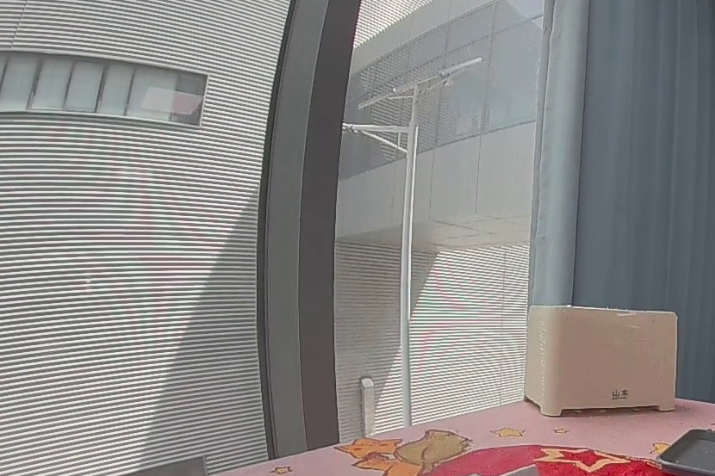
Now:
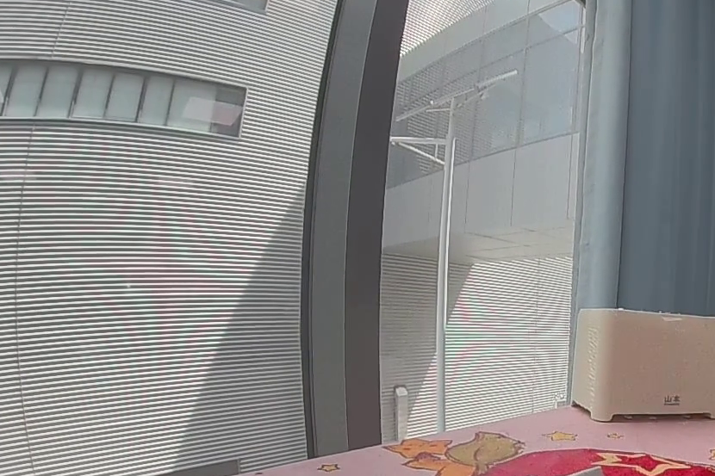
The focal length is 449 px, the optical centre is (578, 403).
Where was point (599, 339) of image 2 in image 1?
[548, 335]
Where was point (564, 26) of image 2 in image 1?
[531, 12]
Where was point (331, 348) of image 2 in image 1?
[287, 348]
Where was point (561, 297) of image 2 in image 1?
[526, 286]
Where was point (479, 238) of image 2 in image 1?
[444, 226]
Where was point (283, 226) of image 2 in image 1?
[242, 218]
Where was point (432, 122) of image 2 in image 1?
[394, 109]
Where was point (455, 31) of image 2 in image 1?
[420, 16]
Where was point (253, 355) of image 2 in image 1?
[214, 350]
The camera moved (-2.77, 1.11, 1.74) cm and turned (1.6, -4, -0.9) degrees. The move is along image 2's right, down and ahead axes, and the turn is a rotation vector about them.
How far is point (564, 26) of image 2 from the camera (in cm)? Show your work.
Match in image 1: (531, 12)
Lens distortion: too large to triangulate
Estimated depth ≈ 113.1 cm
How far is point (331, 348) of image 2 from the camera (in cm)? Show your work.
Match in image 1: (287, 348)
Lens distortion: too large to triangulate
Estimated depth ≈ 68.6 cm
